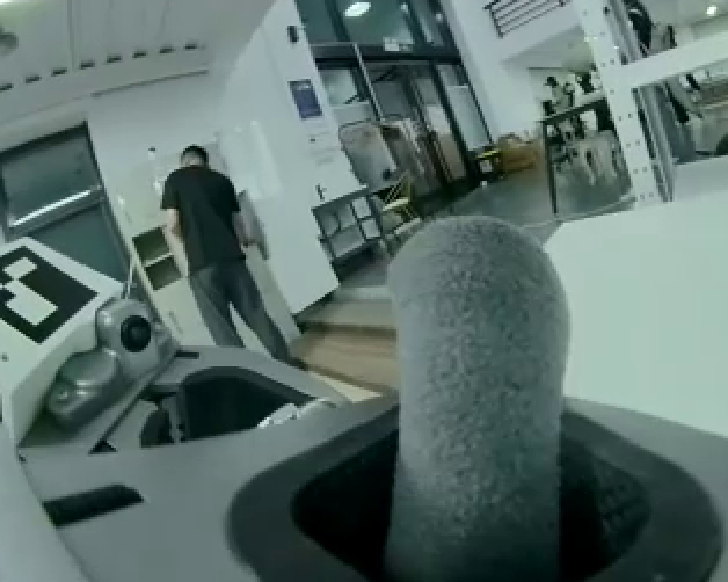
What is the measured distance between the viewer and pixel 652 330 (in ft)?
0.833

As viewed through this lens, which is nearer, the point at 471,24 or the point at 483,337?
the point at 483,337

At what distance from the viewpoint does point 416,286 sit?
0.085m

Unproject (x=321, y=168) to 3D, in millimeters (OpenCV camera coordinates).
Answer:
(-491, -1264, 3637)

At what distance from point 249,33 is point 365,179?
1977 mm

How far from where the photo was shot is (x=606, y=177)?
2453 mm

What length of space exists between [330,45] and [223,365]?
4846 mm

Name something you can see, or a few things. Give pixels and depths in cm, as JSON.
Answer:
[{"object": "grey cloth", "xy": [476, 365], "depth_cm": 7.2}]

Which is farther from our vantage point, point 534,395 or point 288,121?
point 288,121

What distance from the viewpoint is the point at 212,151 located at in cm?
288.4

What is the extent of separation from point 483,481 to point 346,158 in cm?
405.8

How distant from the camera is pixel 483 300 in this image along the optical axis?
2.96 inches

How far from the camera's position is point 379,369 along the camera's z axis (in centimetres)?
191.0

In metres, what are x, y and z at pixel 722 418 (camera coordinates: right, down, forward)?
(0.215, 0.098, 0.148)

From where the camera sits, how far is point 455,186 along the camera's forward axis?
4.767 m

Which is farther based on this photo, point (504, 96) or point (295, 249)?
point (504, 96)

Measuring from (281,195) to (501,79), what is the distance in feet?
13.769

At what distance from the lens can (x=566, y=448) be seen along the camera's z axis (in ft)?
0.236
